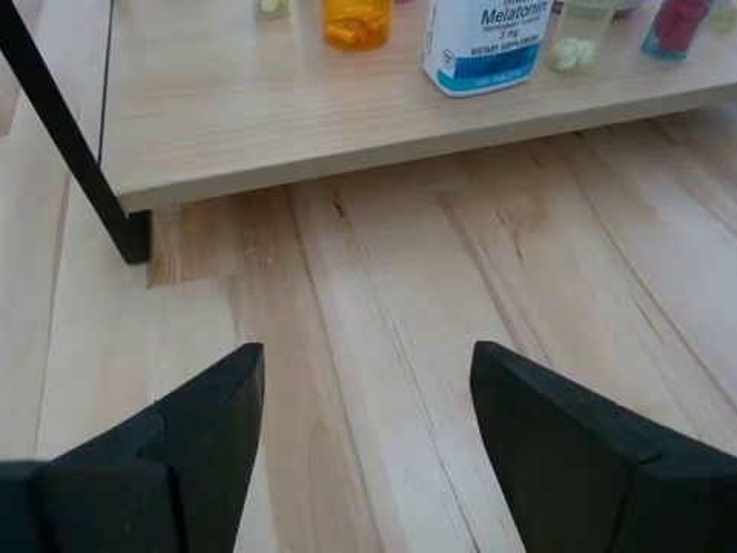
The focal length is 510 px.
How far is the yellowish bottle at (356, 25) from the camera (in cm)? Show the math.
True span ≈ 3.5 cm
Endpoints: (324, 25), (389, 25)
Span in pixels = 389 - 324 = 65 px
Distance from the camera = focal length · true span / span in pixels = 510 · 3.5 / 65 = 27.5 cm
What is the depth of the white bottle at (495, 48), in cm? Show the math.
True span ≈ 5.1 cm
Endpoints: (424, 48), (538, 48)
Span in pixels = 538 - 424 = 114 px
Distance from the camera = focal length · true span / span in pixels = 510 · 5.1 / 114 = 22.8 cm
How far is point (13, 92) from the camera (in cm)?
34.8
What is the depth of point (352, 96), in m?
0.253
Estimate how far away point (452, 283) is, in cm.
23.8
